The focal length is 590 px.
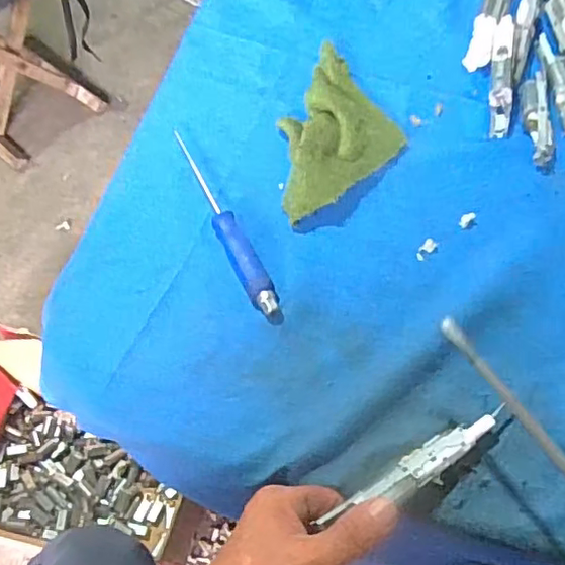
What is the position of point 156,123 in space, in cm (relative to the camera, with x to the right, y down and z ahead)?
(-10.5, -12.9, 51.0)

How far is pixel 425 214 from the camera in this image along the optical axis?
1.561ft

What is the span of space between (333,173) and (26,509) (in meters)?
0.79

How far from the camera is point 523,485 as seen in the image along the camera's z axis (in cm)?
35.8

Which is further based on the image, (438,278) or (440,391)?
(438,278)

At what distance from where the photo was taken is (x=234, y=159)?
0.51 metres

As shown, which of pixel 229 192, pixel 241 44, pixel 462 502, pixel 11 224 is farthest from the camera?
pixel 11 224

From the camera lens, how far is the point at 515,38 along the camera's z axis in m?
0.56

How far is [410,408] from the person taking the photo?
387mm

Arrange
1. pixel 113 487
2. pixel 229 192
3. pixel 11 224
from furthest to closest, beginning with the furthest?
1. pixel 11 224
2. pixel 113 487
3. pixel 229 192

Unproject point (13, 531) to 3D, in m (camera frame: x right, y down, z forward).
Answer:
(-0.442, 0.407, 0.905)

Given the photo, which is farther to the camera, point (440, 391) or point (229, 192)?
point (229, 192)

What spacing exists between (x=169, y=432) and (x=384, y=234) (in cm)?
21.8

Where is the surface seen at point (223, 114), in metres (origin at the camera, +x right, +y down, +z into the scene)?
(-0.051, -0.140, 0.529)

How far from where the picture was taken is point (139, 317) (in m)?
0.42

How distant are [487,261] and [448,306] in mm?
55

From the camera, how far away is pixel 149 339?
0.41 metres

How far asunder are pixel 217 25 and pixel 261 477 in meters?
0.42

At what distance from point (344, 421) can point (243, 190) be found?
20.9 cm

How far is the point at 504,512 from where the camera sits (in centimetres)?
35.0

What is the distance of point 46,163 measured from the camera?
1374mm

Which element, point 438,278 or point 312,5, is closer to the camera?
point 438,278

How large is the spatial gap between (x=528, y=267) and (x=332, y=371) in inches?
6.68
